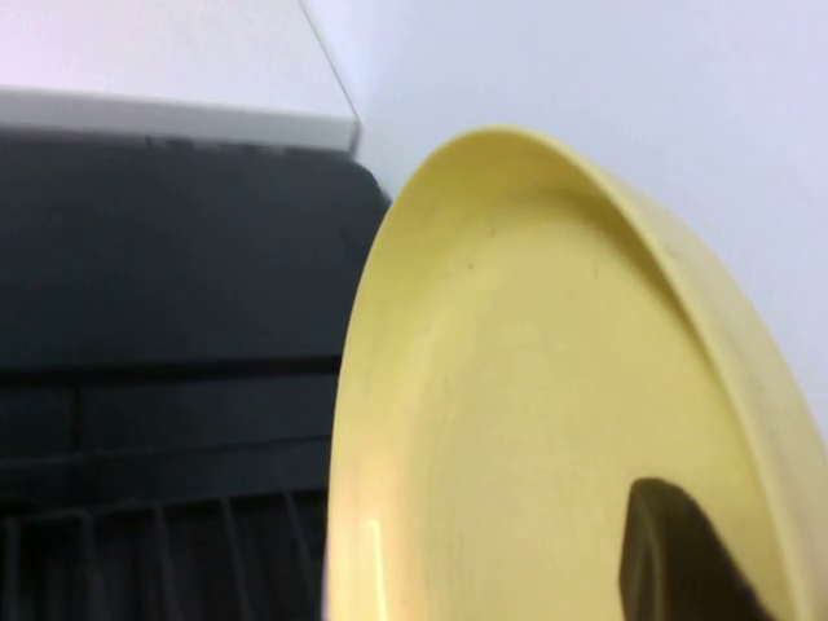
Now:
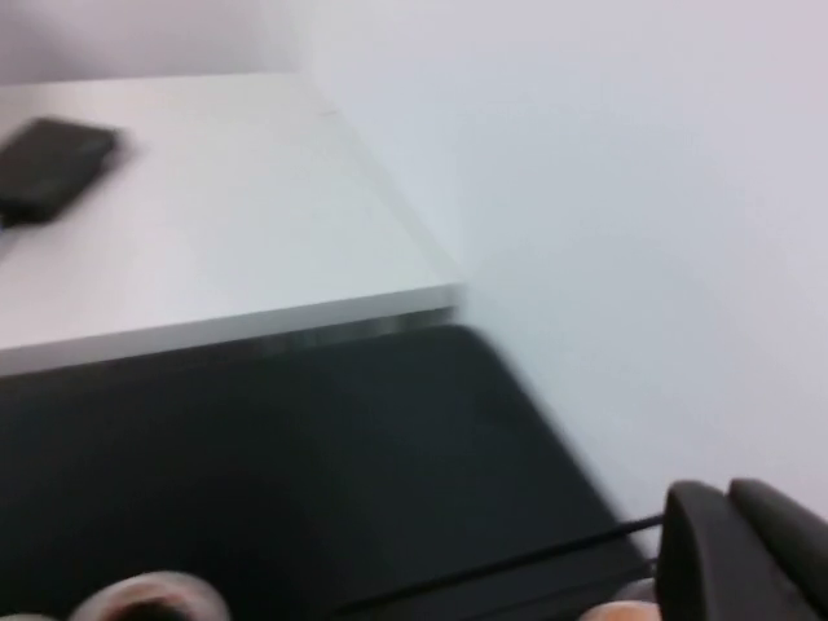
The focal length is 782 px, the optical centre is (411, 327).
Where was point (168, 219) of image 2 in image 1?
out of view
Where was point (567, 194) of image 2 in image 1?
out of view
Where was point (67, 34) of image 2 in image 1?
out of view
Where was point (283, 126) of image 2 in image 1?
out of view
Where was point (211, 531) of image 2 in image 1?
out of view
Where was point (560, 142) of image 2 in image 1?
out of view
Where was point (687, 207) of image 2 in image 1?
out of view
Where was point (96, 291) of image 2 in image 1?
out of view
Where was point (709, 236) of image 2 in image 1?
out of view
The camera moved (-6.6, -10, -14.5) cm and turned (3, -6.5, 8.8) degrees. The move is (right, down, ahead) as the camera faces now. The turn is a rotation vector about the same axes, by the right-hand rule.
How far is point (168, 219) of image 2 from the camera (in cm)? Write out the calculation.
Match in image 1: out of view, so can't triangulate
Depth ≈ 86.1 cm
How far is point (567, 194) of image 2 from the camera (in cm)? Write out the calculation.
Match in image 1: out of view, so can't triangulate
Depth ≈ 60.8 cm
